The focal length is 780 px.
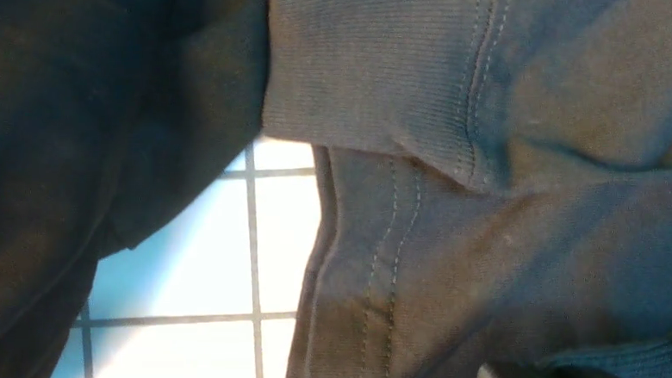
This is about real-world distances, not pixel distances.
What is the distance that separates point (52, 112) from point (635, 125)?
13.6cm

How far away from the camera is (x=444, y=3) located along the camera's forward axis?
185 millimetres

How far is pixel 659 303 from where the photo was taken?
207mm

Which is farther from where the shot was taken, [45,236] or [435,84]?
[435,84]

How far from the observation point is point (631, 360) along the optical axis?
0.190 m

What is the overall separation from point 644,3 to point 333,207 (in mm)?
88

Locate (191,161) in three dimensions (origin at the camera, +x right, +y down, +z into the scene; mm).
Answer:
(-35, -7, 189)

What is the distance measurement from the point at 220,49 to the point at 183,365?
0.086 metres

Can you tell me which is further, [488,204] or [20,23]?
[488,204]

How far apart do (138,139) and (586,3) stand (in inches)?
4.36

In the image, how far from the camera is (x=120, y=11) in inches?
6.29

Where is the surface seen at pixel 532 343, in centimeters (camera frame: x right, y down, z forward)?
(5.0, 4.0, 20.5)

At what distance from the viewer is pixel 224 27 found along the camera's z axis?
18.2 centimetres

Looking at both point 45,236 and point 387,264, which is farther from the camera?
point 387,264

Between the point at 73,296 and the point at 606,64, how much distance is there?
0.136 metres

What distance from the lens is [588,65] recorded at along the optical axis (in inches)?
7.74

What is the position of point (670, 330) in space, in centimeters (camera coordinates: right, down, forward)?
(8.4, 3.6, 20.6)

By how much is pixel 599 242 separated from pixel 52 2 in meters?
0.143

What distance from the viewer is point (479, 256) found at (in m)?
0.203

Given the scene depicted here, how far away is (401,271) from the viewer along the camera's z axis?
0.204 meters

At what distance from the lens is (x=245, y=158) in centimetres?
20.5
